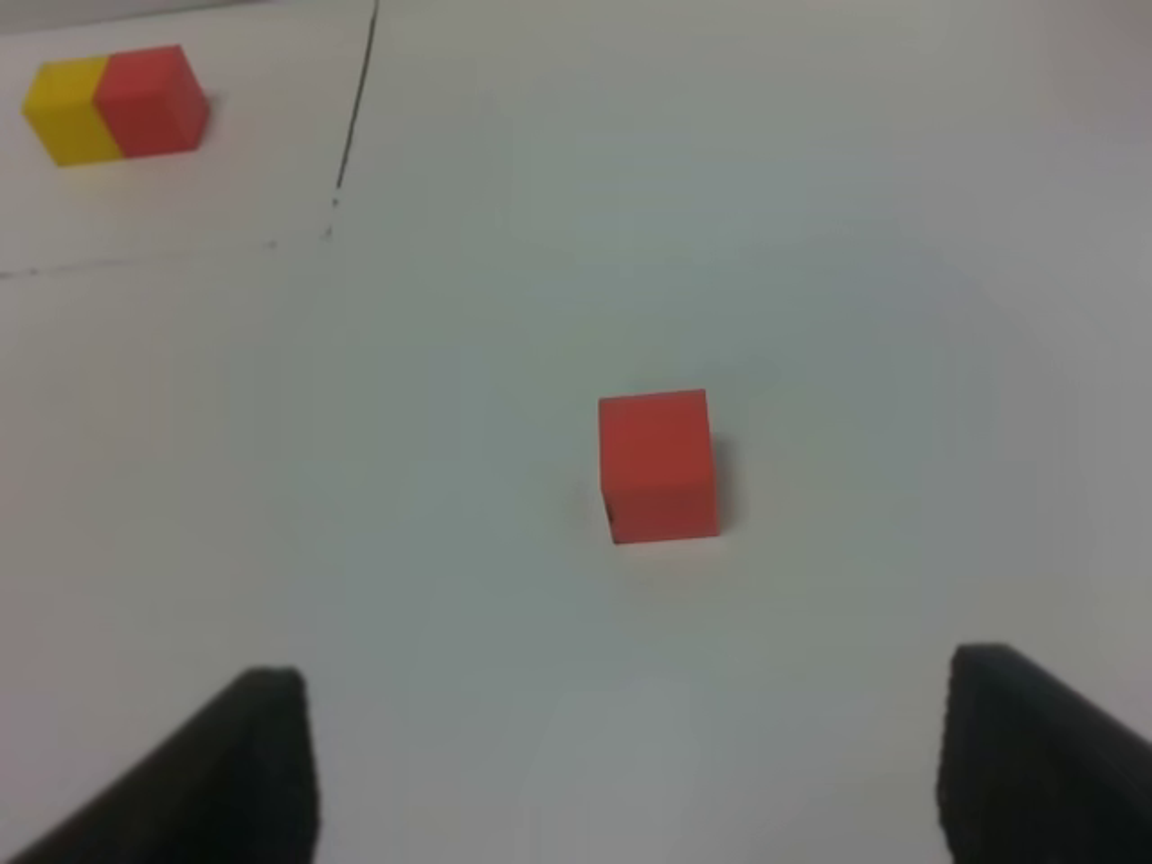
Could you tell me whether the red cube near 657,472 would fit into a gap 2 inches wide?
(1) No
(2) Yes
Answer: 2
